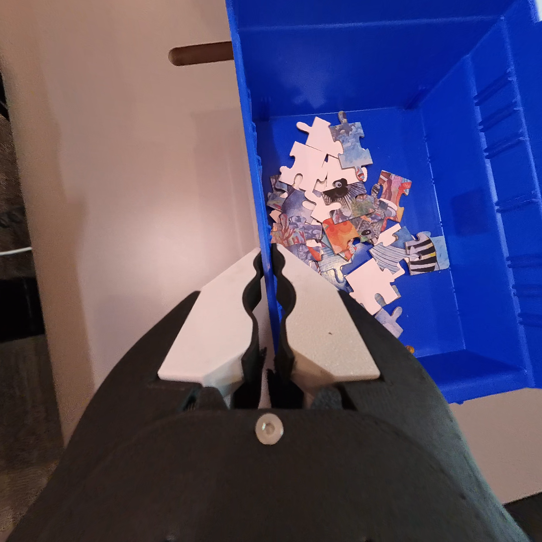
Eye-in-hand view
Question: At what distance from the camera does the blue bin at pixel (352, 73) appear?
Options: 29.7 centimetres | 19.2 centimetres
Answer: 19.2 centimetres

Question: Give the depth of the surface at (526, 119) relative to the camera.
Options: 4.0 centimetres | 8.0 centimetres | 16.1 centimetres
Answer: 16.1 centimetres

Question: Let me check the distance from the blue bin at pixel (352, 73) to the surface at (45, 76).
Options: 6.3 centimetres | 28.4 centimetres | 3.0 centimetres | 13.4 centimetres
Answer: 28.4 centimetres

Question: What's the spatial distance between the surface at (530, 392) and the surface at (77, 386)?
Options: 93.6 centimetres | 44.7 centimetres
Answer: 44.7 centimetres

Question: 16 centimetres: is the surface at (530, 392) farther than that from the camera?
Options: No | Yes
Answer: Yes

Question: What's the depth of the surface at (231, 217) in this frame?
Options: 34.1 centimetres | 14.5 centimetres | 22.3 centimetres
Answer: 22.3 centimetres

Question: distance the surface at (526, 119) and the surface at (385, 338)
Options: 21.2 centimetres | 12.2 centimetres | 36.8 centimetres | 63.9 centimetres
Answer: 21.2 centimetres

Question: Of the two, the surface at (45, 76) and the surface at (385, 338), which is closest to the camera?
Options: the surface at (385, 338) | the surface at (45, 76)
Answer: the surface at (385, 338)

